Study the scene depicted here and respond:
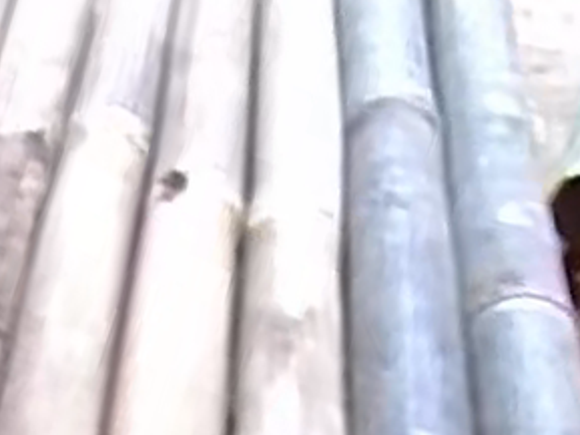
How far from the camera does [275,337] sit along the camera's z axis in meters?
0.75

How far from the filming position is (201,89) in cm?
94.4

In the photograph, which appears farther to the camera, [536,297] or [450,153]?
[450,153]

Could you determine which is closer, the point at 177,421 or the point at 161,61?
the point at 177,421

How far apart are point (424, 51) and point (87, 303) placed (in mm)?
309

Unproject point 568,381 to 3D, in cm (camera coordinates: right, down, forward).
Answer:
(14.2, 8.4, 73.3)

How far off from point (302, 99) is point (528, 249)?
0.629ft

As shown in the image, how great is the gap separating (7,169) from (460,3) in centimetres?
38.1

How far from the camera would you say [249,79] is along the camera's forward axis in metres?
0.97

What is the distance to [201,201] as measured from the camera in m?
0.85

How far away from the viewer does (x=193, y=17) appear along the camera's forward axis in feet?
3.39

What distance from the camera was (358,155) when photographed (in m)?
0.90

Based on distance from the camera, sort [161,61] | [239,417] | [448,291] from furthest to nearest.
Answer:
[161,61] → [448,291] → [239,417]

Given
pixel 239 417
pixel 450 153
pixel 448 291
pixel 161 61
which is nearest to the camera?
pixel 239 417

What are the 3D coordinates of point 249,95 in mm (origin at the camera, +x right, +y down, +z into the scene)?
(-27, -80, 955)

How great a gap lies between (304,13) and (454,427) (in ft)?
1.30

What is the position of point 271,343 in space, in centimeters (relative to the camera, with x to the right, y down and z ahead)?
(-0.9, 6.6, 75.2)

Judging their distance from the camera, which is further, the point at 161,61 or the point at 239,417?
the point at 161,61

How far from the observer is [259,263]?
811 millimetres

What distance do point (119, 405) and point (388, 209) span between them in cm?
20.4

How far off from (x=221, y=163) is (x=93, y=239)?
0.09 metres

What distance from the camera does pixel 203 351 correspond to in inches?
30.68

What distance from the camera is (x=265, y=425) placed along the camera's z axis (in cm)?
70.6
